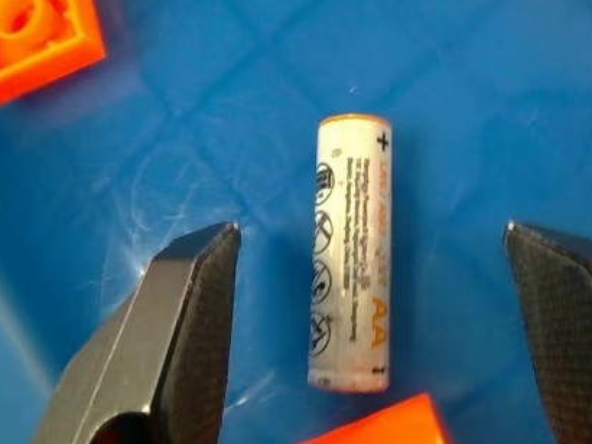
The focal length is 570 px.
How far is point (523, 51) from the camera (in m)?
0.118
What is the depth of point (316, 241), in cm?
10.8
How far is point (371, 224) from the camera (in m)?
0.105
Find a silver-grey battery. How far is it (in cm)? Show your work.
Location: (353, 252)
Opposite edges: (349, 392), (351, 114)
Size in pixels = √((351 − 349)² + (392 − 114)²) = 278 px
True size ≈ 5.1 cm
Distance = focal length × true size ÷ size in pixels = 570 × 5.1 ÷ 278 = 10.5 cm
